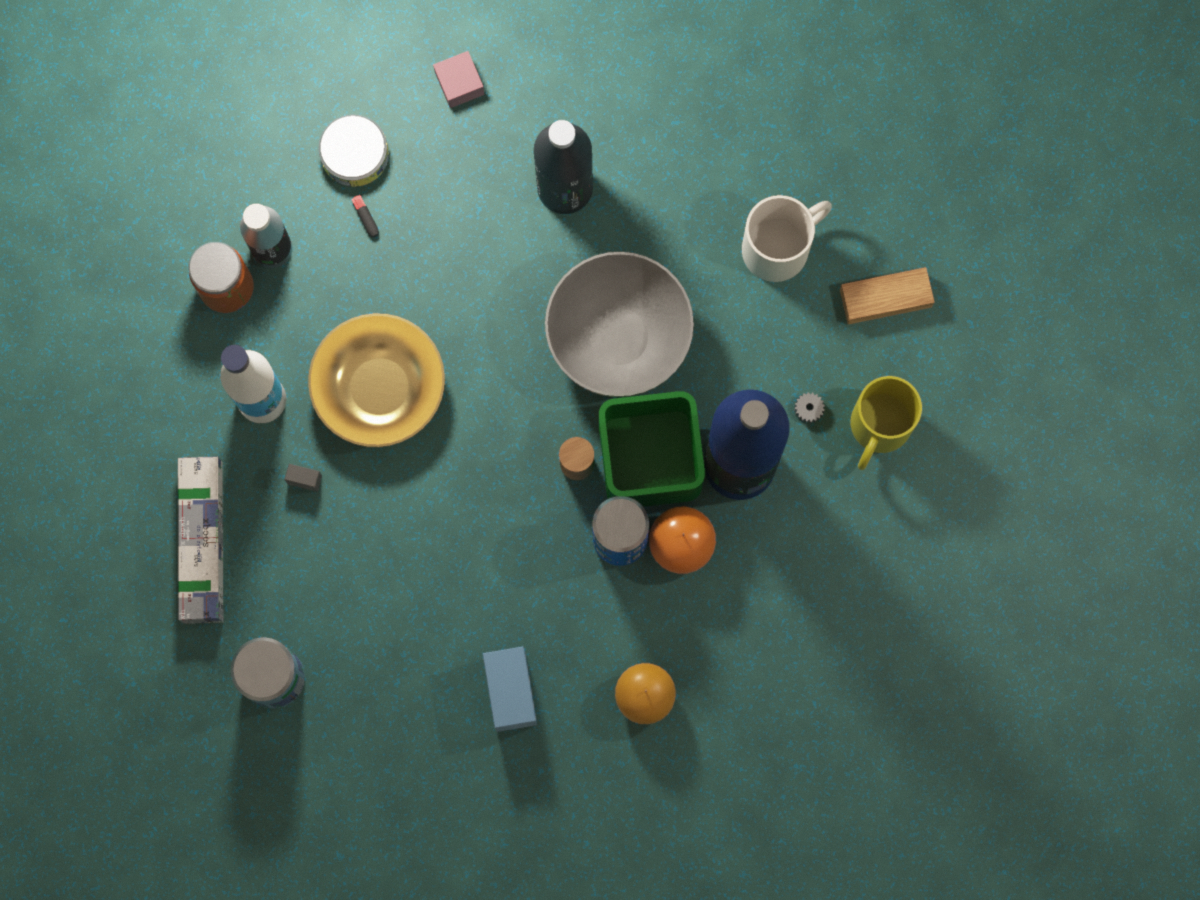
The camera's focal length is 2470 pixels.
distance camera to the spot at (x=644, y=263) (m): 3.01
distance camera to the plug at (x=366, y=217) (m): 3.07
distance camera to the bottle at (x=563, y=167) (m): 2.92
